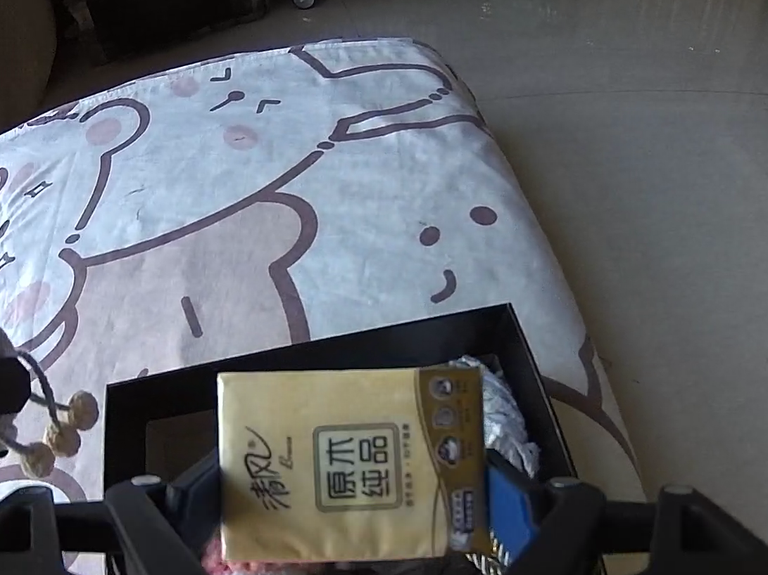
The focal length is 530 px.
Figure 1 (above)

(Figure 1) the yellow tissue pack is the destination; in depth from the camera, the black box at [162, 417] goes closer
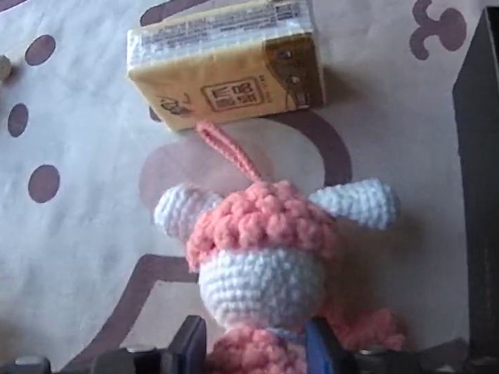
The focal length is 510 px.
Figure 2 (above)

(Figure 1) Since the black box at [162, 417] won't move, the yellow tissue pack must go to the left in the image to meet it.
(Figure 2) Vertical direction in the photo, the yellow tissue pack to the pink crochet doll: down.
